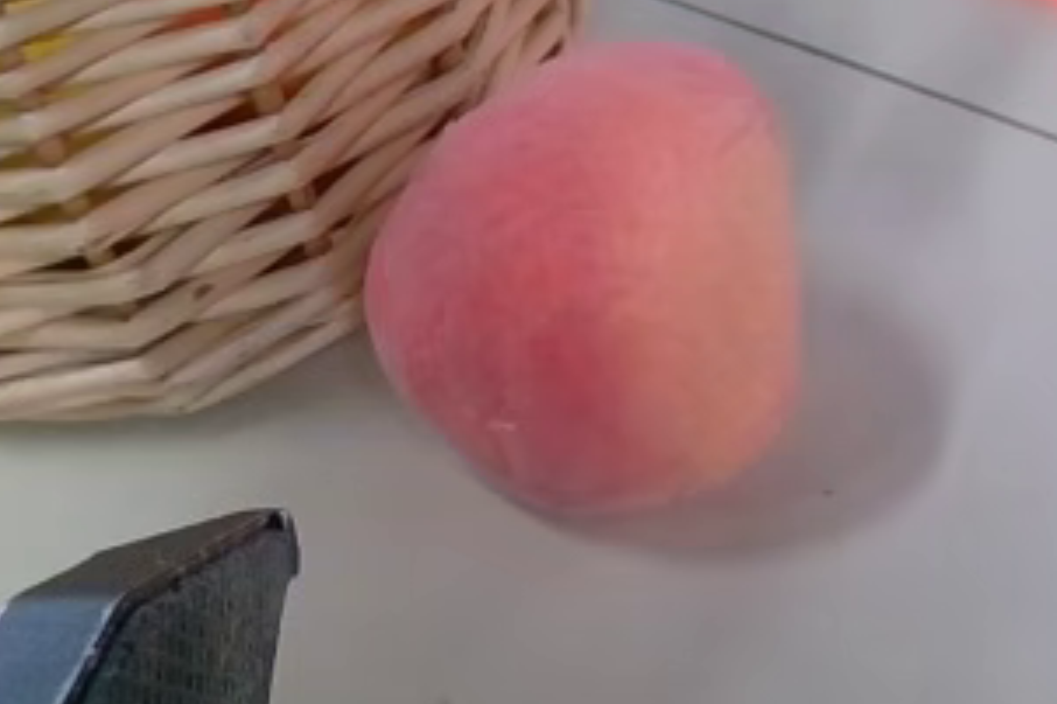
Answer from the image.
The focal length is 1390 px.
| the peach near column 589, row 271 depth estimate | 19.1 centimeters. |
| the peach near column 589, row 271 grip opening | 6.4 centimeters. |
